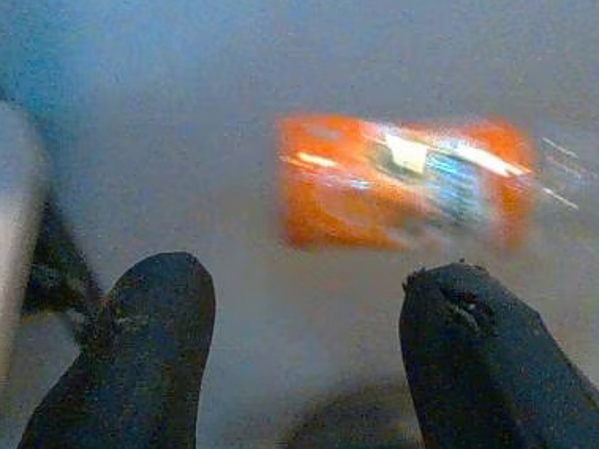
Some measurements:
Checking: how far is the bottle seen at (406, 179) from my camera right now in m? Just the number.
0.238
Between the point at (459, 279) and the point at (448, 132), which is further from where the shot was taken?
point at (448, 132)
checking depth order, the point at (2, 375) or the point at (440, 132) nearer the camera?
point at (2, 375)
